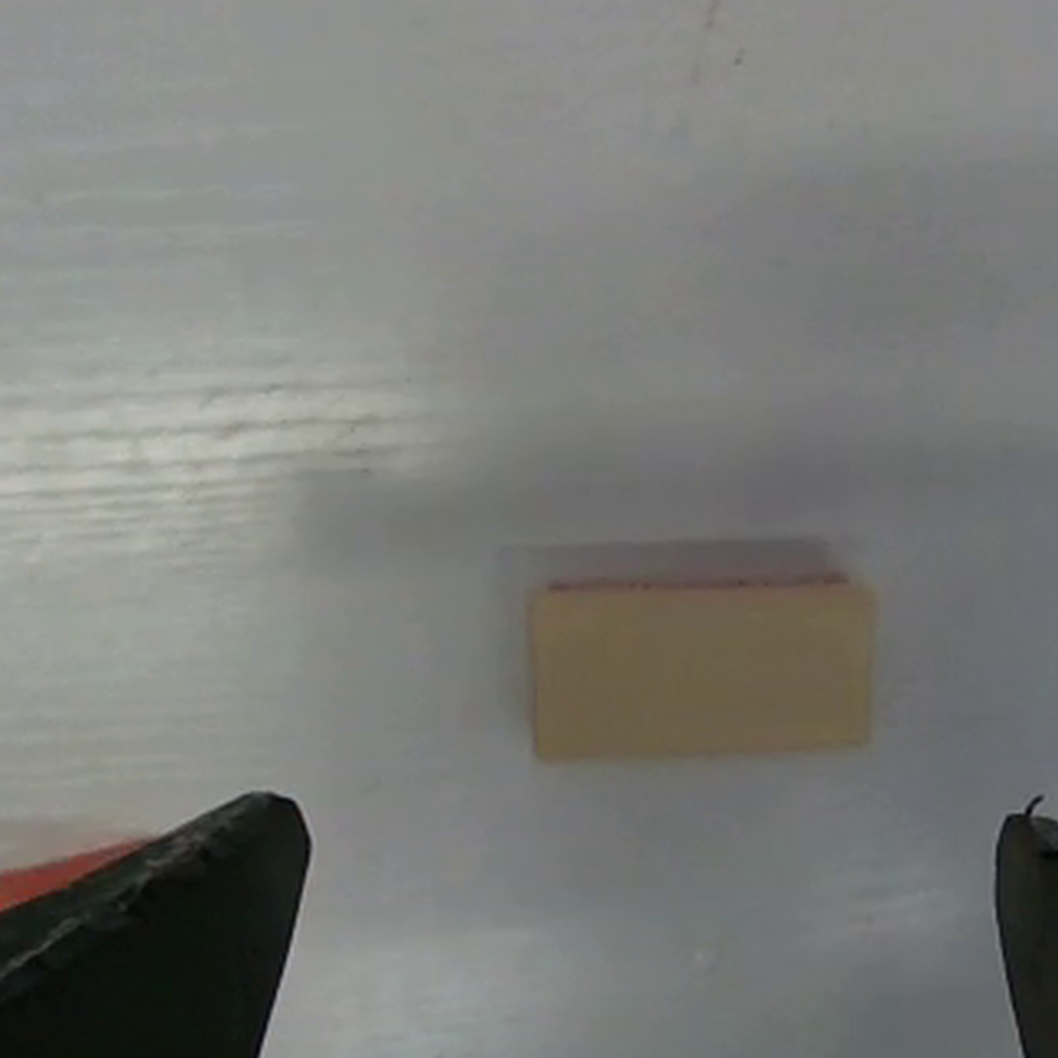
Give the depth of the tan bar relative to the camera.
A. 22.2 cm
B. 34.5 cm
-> A.
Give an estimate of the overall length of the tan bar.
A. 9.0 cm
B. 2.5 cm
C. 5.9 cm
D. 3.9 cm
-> C.
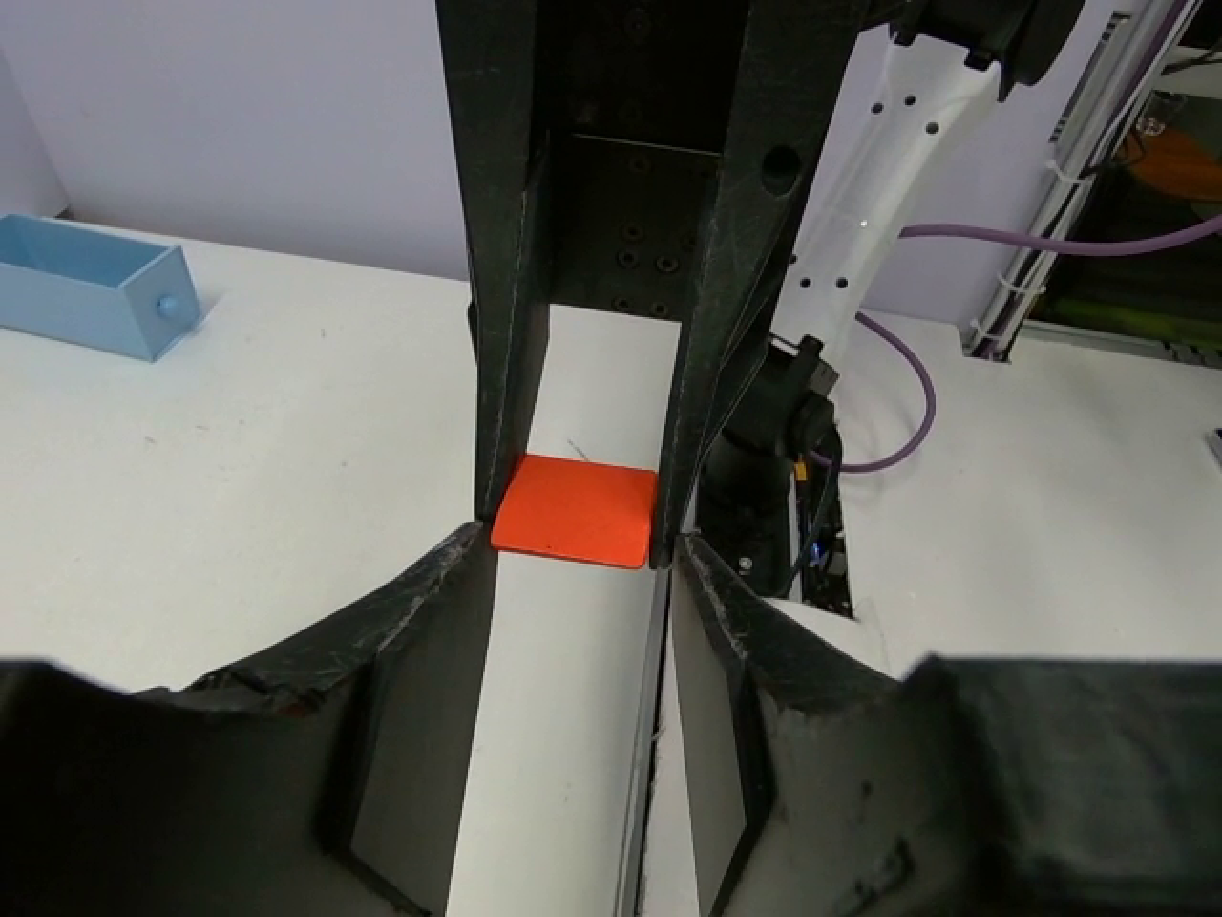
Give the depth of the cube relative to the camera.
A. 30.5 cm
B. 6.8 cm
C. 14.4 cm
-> C.
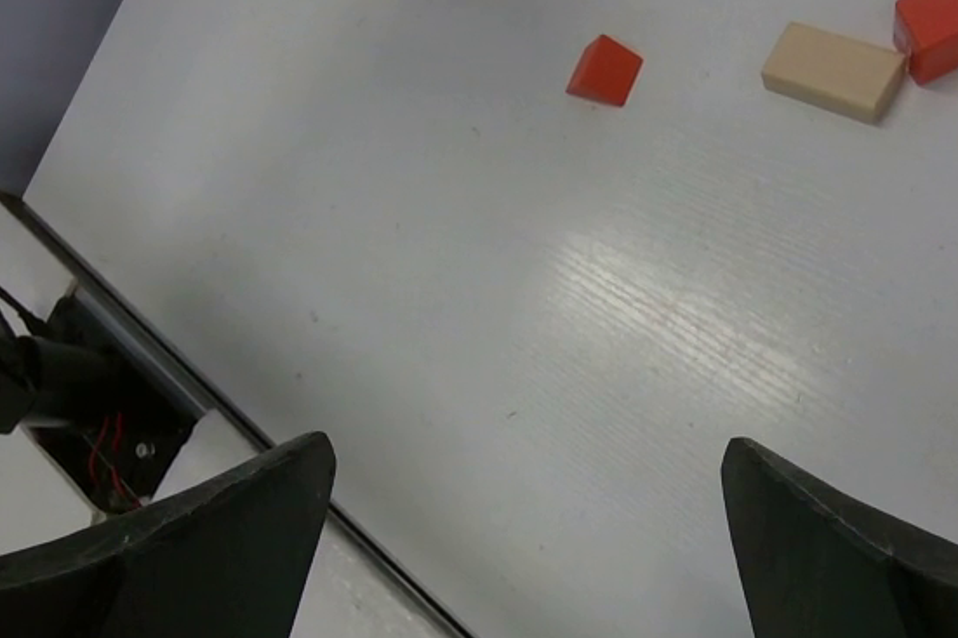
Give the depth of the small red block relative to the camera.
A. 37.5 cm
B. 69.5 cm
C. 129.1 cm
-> A.
